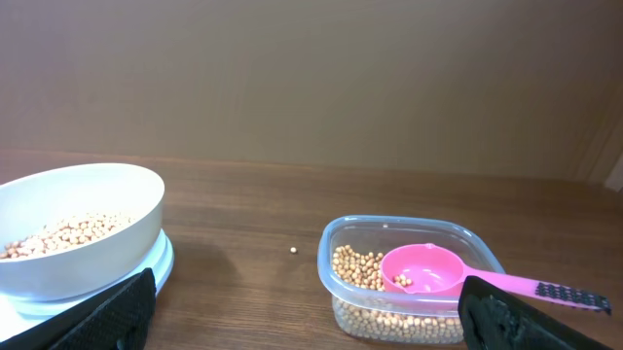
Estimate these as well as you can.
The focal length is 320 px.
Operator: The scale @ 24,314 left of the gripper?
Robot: Yep
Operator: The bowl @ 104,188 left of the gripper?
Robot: Yep
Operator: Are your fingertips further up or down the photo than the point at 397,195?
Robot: Down
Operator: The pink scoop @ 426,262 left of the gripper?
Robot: Nope
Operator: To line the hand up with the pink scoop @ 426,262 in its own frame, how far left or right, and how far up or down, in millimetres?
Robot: Right 116 mm and down 138 mm
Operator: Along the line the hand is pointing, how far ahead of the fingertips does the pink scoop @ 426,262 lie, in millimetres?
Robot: 176 mm
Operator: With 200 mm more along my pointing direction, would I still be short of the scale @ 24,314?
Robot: Nope
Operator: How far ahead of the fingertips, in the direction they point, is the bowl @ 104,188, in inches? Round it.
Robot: 10 in
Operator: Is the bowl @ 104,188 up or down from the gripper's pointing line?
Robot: Down
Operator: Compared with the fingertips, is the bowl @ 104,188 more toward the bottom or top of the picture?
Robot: Top
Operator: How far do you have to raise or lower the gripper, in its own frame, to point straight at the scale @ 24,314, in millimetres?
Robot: Down 145 mm
